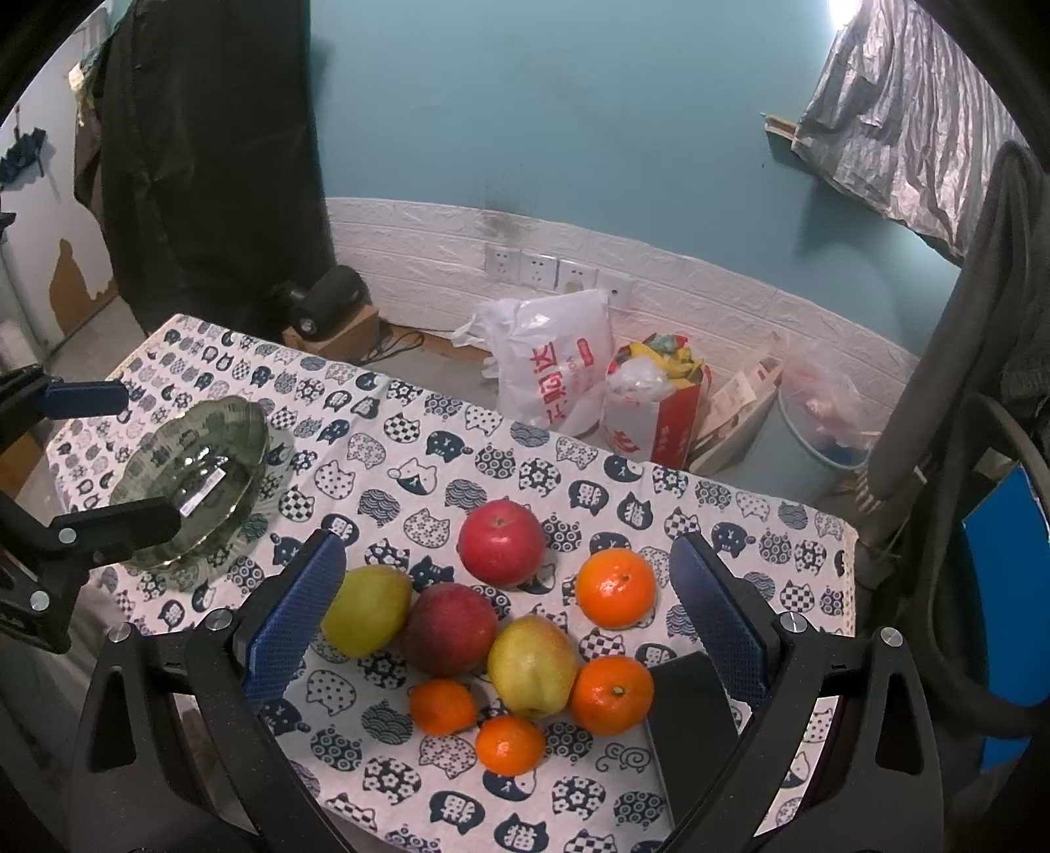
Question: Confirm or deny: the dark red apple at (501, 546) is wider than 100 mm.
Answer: No

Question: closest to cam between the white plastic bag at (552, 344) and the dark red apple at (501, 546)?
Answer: The dark red apple is closer.

